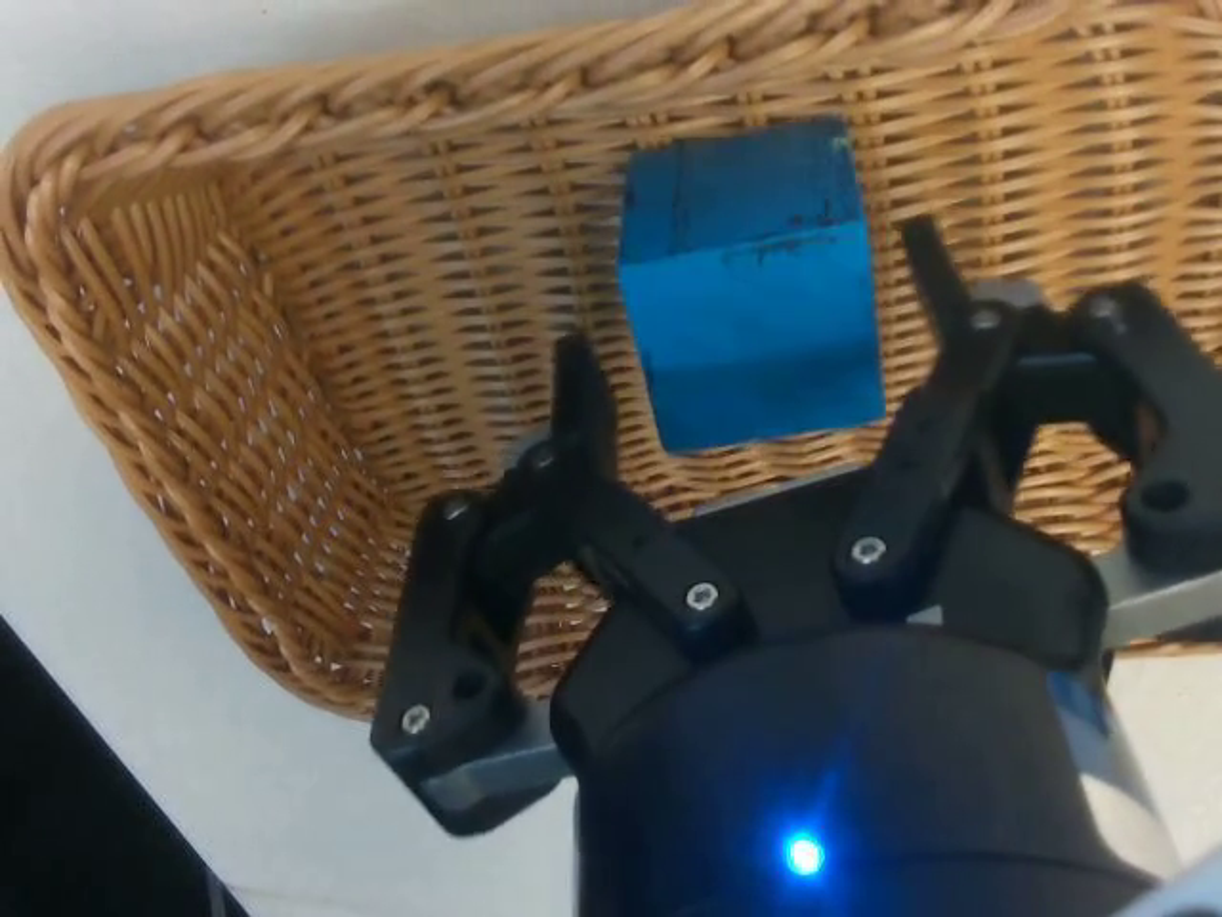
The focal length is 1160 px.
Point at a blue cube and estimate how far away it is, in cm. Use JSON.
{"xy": [755, 287], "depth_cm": 22.8}
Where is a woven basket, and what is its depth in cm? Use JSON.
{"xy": [289, 325], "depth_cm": 30.7}
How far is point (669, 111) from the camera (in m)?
0.262
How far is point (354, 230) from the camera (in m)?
0.285
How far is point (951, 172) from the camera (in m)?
0.267
